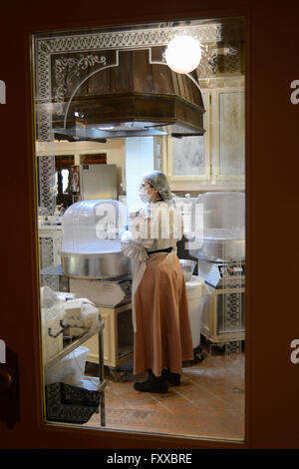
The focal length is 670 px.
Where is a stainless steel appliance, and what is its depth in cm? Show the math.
Pixel: (221, 265)
Edges: (219, 192), (225, 343)
Size in pixels = sqrt((225 - 219)^2 + (343 - 192)^2) = 151 px
Actual size: about 109.5 cm
Depth = focal length * actual size / size in pixels = 670 * 109.5 / 151 = 485.9 cm
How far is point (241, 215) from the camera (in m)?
4.631
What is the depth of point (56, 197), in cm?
499.9
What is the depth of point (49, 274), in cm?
502.9
